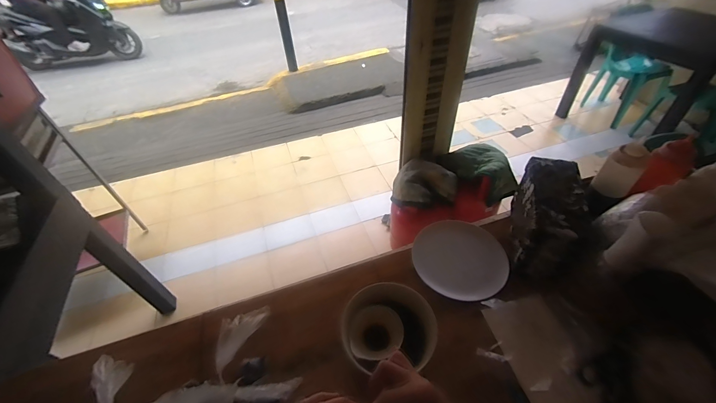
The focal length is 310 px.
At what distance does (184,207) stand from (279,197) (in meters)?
0.64

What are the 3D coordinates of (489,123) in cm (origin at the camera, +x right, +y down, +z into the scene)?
(108.9, -64.3, 253.7)

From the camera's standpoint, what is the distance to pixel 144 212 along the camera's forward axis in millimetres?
2225

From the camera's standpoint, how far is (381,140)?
253.3 cm

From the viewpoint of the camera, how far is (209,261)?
1.72 m

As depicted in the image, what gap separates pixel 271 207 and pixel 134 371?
1.62 metres

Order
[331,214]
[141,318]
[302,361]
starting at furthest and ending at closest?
[331,214]
[141,318]
[302,361]

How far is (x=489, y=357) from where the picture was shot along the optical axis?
23.31 inches

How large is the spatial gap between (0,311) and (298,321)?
2.197 feet

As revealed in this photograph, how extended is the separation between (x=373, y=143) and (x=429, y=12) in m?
1.47

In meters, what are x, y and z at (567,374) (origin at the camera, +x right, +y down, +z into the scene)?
(0.378, 0.312, 0.555)

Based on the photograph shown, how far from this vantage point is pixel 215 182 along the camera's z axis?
2.30 meters

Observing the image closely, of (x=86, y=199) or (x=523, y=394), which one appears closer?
(x=523, y=394)

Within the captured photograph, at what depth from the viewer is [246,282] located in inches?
66.52

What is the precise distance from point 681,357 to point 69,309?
200.5cm

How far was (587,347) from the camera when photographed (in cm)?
59.1

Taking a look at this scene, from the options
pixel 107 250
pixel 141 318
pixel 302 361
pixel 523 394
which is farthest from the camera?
pixel 141 318

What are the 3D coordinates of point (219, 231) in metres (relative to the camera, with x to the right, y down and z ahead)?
(-0.928, 0.203, 2.063)

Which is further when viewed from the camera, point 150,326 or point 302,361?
point 150,326

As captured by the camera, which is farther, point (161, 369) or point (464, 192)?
point (464, 192)

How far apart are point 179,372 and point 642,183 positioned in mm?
1103

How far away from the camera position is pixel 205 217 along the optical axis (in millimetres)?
2133

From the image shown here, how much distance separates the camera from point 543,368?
56.4 cm
